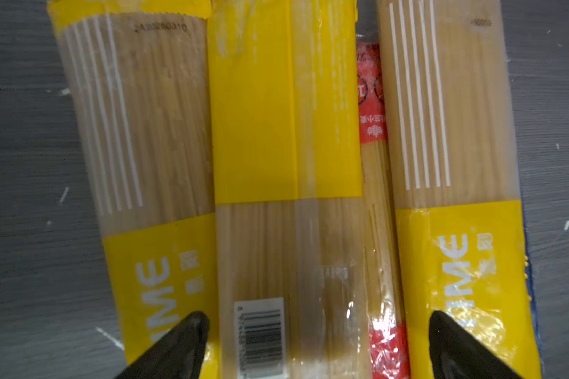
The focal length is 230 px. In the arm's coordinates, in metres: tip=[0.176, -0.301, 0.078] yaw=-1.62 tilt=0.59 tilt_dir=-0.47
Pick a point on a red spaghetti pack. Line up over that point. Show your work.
Red spaghetti pack: pixel (372, 105)
Where the gripper would land: (305, 312)
Error right in the image ≈ 0.044 m
Error up in the image ≈ 0.102 m
Image right, in the arm's axes = (cos(yaw), sin(yaw)) = (cos(-1.62), sin(-1.62)) = (-0.049, -0.999)
Image up, in the arm's axes = (-sin(yaw), cos(yaw)) = (0.999, -0.049)
Move = error right * image right + error up * image up = 0.044 * (-0.049, -0.999) + 0.102 * (0.999, -0.049) = (0.100, -0.049) m
New position = tip + move = (0.176, -0.301) + (0.100, -0.049) = (0.276, -0.350) m
Distance to move = sqrt(0.100^2 + (-0.049)^2) = 0.111 m
Lined up already (within 0.02 m)? 0.111 >= 0.02, so no
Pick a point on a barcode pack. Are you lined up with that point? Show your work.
Barcode pack: pixel (286, 141)
Where the gripper would land: (305, 312)
Error right in the image ≈ -0.008 m
Error up in the image ≈ 0.077 m
Image right, in the arm's axes = (cos(yaw), sin(yaw)) = (cos(-1.62), sin(-1.62)) = (-0.049, -0.999)
Image up, in the arm's axes = (-sin(yaw), cos(yaw)) = (0.999, -0.049)
Move = error right * image right + error up * image up = -0.008 * (-0.049, -0.999) + 0.077 * (0.999, -0.049) = (0.077, 0.004) m
New position = tip + move = (0.176, -0.301) + (0.077, 0.004) = (0.253, -0.297) m
Distance to move = sqrt(0.077^2 + 0.004^2) = 0.077 m
Lined up (within 0.02 m)? 0.077 >= 0.02, so no
